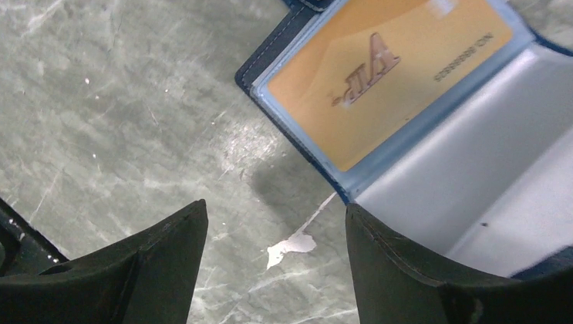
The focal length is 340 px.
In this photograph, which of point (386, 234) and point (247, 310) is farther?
point (247, 310)

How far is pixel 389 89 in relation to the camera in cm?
14.7

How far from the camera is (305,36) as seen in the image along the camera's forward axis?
154 millimetres

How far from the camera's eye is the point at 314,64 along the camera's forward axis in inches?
6.02

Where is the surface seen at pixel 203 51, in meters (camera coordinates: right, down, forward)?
(-0.043, -0.057, 0.172)

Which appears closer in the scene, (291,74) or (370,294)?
(370,294)

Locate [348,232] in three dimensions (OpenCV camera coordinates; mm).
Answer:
(26, 30, 142)

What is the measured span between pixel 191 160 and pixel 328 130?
3.14 inches

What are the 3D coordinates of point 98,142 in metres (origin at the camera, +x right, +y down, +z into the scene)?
(-0.114, -0.012, 0.202)

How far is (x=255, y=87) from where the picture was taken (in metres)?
0.167

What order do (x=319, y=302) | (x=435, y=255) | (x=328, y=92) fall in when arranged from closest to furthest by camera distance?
(x=435, y=255) → (x=328, y=92) → (x=319, y=302)

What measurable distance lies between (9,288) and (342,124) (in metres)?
0.132

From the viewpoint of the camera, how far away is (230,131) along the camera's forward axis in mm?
177

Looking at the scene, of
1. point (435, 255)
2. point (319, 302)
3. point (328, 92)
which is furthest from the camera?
point (319, 302)

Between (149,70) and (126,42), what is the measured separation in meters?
0.020

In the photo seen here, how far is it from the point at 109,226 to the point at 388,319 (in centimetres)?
19.0

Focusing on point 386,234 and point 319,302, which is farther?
point 319,302

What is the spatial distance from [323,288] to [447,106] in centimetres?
11.1

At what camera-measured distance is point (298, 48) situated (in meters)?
0.155

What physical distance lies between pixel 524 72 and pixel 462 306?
0.402ft

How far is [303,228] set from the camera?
177 mm

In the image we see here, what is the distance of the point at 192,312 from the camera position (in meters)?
0.210

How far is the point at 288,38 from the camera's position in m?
0.158
